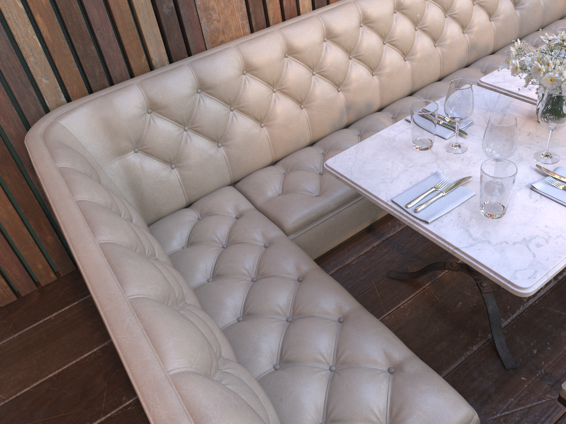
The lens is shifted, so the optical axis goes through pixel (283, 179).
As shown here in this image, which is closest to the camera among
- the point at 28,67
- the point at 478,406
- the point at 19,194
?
the point at 478,406

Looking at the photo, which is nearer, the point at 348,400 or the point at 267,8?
the point at 348,400

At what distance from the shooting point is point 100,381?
192cm

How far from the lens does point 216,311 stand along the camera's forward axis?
1.74 m

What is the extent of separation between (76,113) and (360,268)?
1370 mm

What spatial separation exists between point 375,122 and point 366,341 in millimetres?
1335

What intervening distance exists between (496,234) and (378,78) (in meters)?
1.49

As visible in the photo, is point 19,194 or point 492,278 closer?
point 492,278

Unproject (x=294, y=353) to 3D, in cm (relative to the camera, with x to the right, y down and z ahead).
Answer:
(4, 55, 155)

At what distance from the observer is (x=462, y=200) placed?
1458 millimetres

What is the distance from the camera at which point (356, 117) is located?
2641 millimetres

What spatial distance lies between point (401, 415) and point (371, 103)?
169 cm

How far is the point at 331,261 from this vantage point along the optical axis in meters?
2.26

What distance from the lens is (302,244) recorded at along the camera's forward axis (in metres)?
2.11

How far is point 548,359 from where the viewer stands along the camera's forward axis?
173 centimetres

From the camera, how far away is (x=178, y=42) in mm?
2238

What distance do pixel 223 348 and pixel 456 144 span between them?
101 centimetres

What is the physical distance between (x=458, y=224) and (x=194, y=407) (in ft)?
2.89

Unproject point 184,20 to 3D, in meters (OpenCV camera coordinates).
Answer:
(-0.44, -0.72, 2.21)

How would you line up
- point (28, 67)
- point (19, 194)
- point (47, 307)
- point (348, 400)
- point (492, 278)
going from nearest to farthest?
1. point (492, 278)
2. point (348, 400)
3. point (28, 67)
4. point (19, 194)
5. point (47, 307)

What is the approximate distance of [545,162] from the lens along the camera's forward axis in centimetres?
155

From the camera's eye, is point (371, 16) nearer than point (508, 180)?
No

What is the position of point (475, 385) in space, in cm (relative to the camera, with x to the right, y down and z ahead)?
(67, 72, 169)
